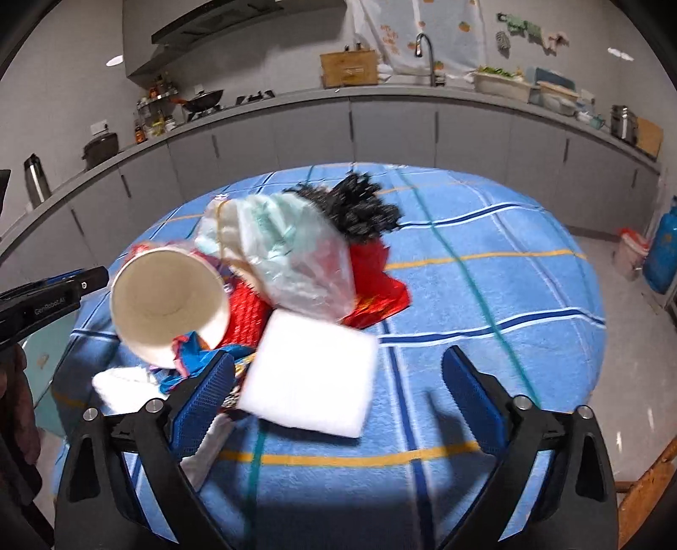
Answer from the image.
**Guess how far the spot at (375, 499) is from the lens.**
8.2 centimetres

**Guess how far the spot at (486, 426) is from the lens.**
6.5 centimetres

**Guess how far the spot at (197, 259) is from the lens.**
12.9 centimetres

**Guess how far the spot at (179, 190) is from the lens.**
155.4 centimetres

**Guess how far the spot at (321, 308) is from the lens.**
12.9 centimetres

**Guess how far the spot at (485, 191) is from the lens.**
28.6 centimetres

